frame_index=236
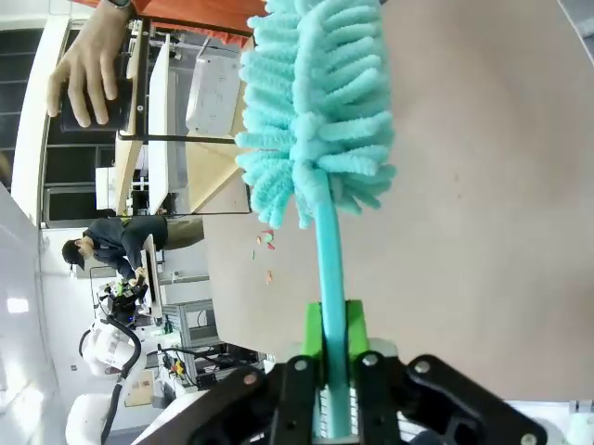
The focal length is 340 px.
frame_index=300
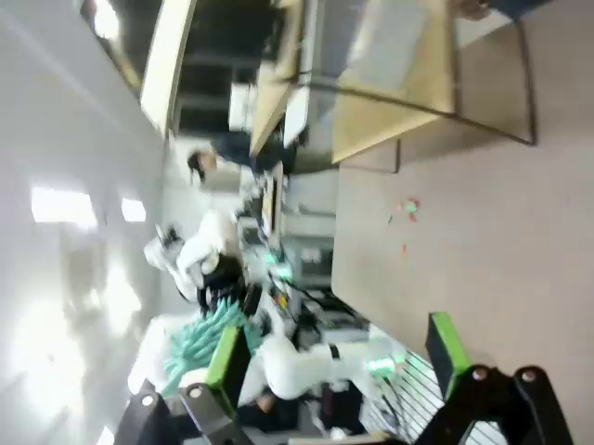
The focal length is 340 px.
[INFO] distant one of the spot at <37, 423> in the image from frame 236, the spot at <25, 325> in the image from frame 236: spot at <25, 325> in the image from frame 236
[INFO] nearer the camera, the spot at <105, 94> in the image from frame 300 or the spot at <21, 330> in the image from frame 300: spot at <21, 330> in the image from frame 300
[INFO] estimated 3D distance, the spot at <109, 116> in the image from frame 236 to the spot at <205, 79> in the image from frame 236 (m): 0.16
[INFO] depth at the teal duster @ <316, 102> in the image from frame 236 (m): 0.14
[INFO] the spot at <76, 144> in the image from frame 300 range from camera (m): 2.68
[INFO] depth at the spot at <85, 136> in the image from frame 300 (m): 2.88
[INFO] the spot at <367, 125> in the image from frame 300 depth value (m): 0.56
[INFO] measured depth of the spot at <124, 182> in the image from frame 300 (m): 4.24
